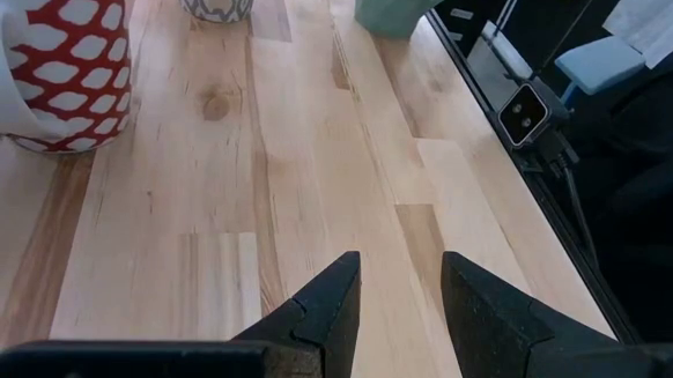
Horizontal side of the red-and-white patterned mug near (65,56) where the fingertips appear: right
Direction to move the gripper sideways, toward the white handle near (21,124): left.
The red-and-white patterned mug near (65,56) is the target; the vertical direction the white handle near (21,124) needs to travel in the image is up.
